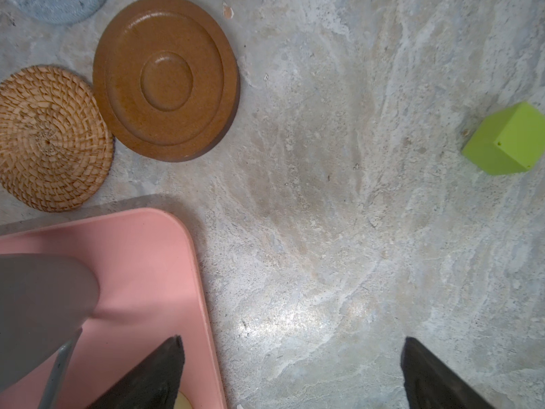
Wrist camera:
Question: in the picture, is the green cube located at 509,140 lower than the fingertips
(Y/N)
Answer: N

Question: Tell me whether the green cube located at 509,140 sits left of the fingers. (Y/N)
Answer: N

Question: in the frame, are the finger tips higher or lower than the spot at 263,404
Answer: higher

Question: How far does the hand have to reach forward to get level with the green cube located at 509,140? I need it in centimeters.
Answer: 8.8 centimeters

